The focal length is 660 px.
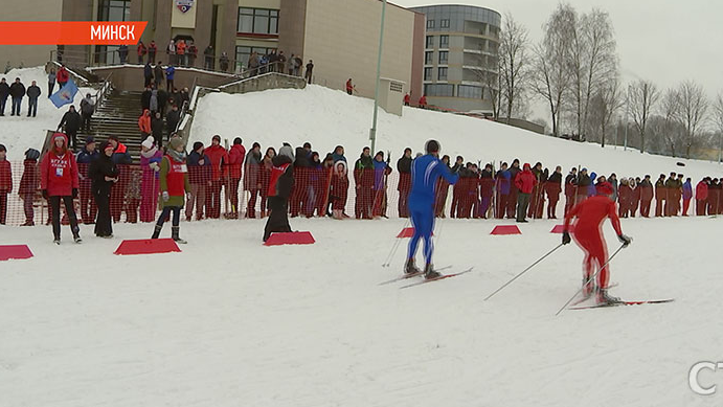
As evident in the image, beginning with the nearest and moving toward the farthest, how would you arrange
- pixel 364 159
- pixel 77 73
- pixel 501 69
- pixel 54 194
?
pixel 54 194
pixel 364 159
pixel 77 73
pixel 501 69

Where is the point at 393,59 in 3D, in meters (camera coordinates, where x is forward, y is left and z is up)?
(50.77, -2.51, 11.14)

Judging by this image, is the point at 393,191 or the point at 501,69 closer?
the point at 393,191

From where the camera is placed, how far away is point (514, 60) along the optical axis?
6221cm

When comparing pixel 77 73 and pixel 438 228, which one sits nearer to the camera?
pixel 438 228

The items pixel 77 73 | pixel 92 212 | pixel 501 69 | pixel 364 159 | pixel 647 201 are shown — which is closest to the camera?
pixel 92 212

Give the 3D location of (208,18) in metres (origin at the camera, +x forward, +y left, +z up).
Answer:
(39.30, 9.04, 10.97)

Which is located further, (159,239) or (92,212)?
(92,212)

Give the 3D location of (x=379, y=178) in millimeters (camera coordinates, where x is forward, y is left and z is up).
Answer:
(17840, -485, 681)

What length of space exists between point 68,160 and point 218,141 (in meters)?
4.60

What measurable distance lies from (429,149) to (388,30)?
42593mm

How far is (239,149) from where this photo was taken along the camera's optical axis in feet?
52.9

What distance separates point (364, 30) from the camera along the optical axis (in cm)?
4706

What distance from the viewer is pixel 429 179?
9.38 meters

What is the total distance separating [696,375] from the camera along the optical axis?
562cm

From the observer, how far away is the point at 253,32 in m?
44.2

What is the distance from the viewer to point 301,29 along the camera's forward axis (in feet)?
134

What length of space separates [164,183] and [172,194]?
225 mm

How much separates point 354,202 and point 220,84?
17.9 meters

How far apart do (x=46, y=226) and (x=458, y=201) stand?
1104cm

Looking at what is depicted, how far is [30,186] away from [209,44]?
28.8 m

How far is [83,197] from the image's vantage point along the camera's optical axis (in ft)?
45.2

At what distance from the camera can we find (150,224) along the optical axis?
1430cm
